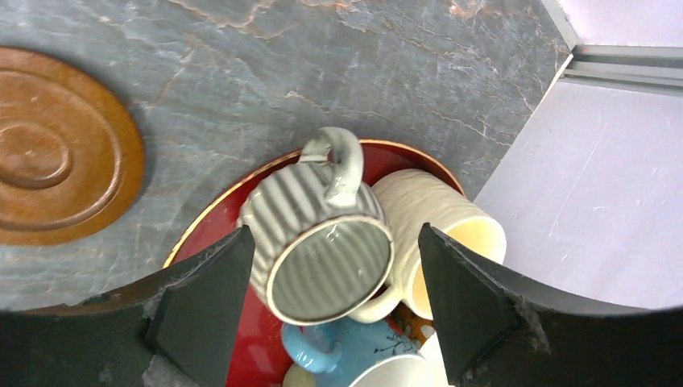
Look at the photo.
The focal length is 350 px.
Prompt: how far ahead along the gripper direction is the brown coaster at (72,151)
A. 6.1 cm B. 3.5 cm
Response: A

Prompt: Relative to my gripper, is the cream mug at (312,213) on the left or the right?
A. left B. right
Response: A

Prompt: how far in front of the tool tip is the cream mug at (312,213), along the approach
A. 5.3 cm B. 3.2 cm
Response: B

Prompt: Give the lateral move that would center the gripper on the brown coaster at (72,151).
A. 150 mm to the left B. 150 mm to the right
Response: A

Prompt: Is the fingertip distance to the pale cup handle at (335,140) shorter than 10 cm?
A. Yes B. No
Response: A

